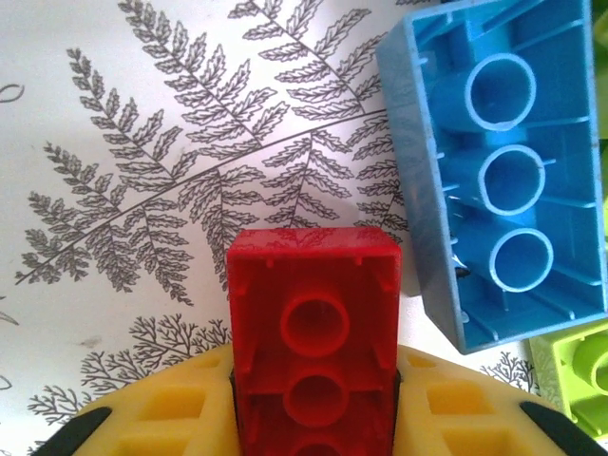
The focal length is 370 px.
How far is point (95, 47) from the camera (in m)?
0.078
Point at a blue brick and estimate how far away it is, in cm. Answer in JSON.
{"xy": [499, 180], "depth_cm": 7.5}
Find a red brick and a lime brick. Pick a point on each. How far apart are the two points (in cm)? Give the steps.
Red brick: at (313, 323), depth: about 7.6 cm
Lime brick: at (580, 375), depth: about 9.3 cm
Difference across the image: about 7.1 cm
Depth difference = 9.3 - 7.6 = 1.7 cm
Straight-line distance = sqrt(difference across the image^2 + depth difference^2) = sqrt(7.1^2 + 1.7^2) = 7.3 cm
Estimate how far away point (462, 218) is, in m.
0.086
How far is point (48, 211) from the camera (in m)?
0.084
